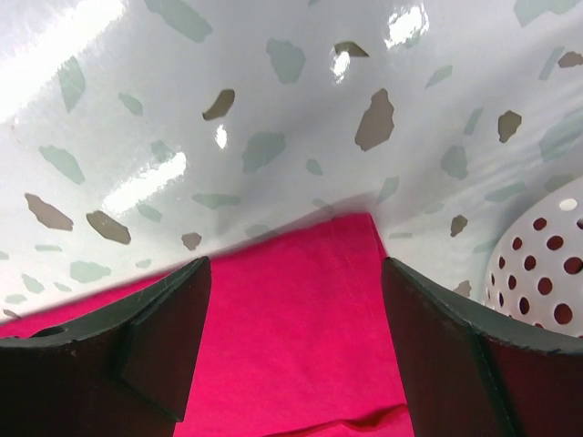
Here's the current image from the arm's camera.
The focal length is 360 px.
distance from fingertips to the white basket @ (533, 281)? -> approx. 8.9 cm
